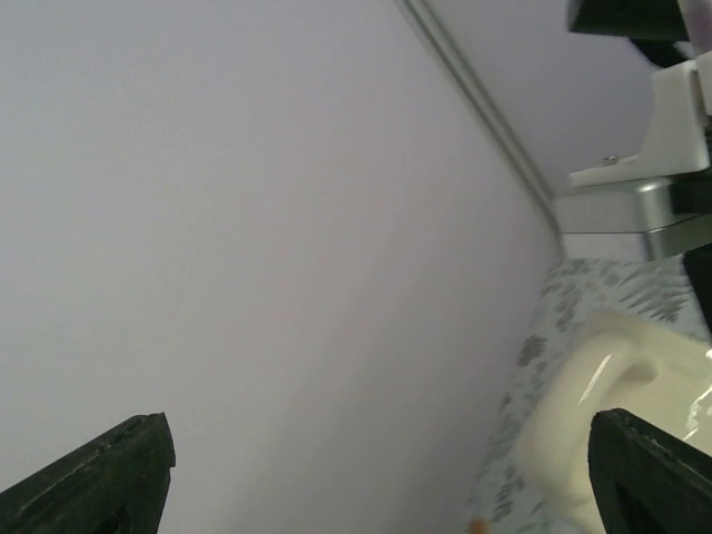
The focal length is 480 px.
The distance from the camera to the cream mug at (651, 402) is 0.159 metres.
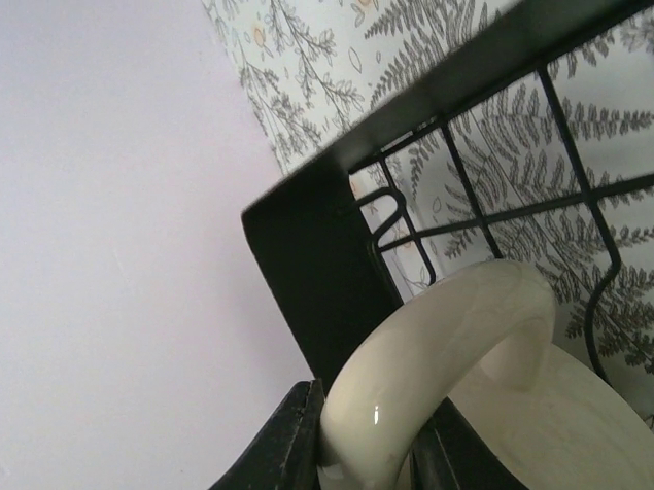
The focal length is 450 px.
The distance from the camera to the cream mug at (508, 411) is 0.103 metres.
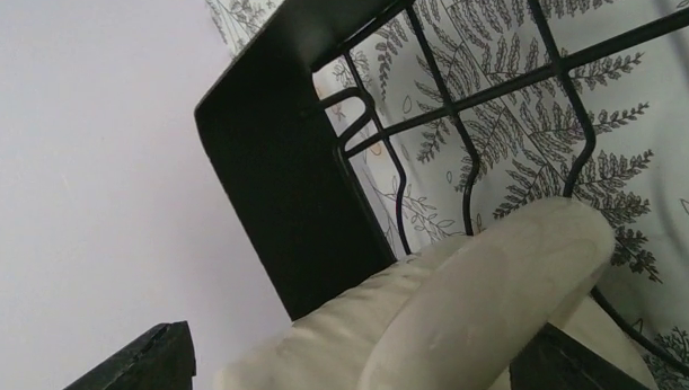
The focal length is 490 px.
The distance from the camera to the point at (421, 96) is 0.178 metres.
